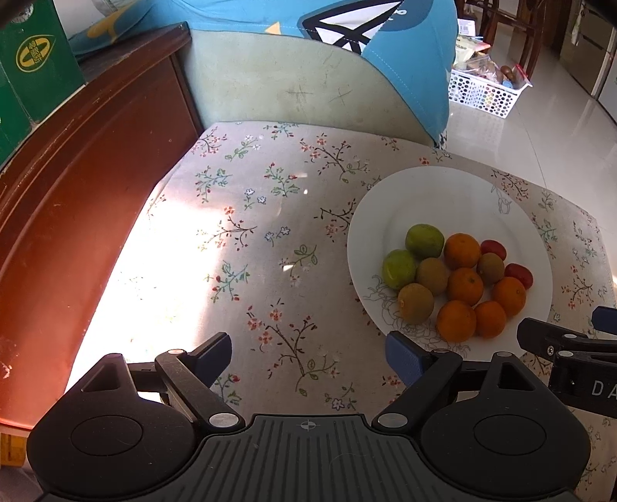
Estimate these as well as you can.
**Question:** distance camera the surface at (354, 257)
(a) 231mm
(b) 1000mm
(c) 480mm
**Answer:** (a) 231mm

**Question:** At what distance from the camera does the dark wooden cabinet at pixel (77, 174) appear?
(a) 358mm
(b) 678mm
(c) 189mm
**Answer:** (c) 189mm

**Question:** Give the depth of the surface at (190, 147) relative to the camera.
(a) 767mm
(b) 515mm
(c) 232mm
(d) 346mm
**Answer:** (d) 346mm

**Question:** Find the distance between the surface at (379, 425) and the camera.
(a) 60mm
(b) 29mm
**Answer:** (a) 60mm

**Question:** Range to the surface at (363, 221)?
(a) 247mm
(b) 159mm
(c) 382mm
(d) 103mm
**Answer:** (a) 247mm

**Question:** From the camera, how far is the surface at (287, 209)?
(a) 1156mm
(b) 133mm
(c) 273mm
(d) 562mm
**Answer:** (c) 273mm

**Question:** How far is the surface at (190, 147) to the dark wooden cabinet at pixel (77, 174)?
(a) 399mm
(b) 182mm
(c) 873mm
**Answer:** (b) 182mm

